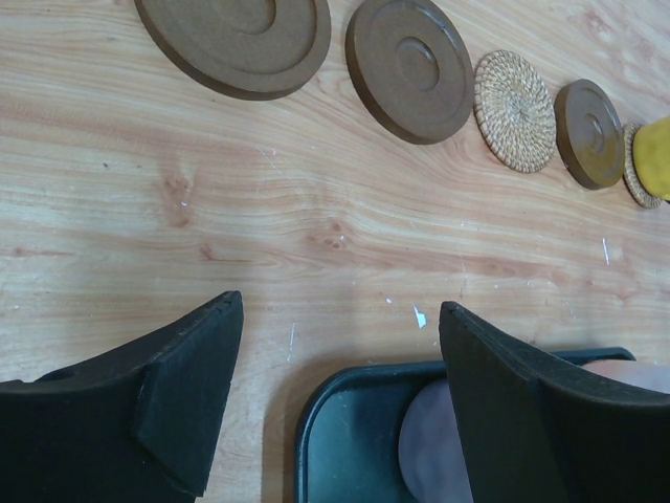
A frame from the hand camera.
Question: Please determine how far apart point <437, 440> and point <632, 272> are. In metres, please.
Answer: It's about 0.340 metres.

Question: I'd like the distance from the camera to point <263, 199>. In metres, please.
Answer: 0.225 metres from the camera.

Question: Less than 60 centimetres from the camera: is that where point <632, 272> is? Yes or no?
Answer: yes

